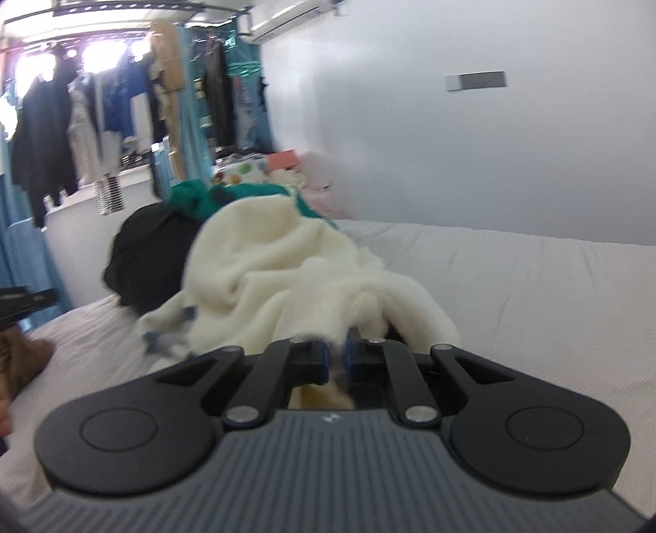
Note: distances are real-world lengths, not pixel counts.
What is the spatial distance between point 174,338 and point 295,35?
231.4 centimetres

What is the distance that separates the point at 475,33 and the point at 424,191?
97.7 centimetres

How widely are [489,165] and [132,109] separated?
1.872 meters

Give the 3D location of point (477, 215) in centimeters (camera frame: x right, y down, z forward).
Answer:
(76.8, -22.8, 151.4)

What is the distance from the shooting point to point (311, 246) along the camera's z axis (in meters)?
0.594

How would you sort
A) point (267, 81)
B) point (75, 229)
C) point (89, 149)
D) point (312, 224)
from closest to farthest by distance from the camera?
point (312, 224) < point (89, 149) < point (75, 229) < point (267, 81)

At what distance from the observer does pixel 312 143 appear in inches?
84.12

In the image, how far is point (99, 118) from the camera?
4.030 feet

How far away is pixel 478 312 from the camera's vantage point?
401 mm

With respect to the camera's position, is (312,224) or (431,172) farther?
(431,172)

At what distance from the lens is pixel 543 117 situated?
1.090 meters

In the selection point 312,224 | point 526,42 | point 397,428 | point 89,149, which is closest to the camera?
point 397,428

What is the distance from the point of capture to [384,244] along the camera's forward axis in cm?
72.9

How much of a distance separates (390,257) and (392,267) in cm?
4.8

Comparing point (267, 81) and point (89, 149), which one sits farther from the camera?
point (267, 81)

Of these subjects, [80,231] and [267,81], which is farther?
[267,81]

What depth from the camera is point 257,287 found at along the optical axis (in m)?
0.444

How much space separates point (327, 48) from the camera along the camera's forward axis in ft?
5.692

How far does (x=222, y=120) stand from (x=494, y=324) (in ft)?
6.332

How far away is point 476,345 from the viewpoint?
13.35 inches

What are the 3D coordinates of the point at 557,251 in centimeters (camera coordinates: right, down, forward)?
(46.9, -1.2, 51.8)

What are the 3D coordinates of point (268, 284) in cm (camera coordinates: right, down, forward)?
(-10.1, 4.1, 45.1)

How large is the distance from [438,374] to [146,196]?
8.414ft
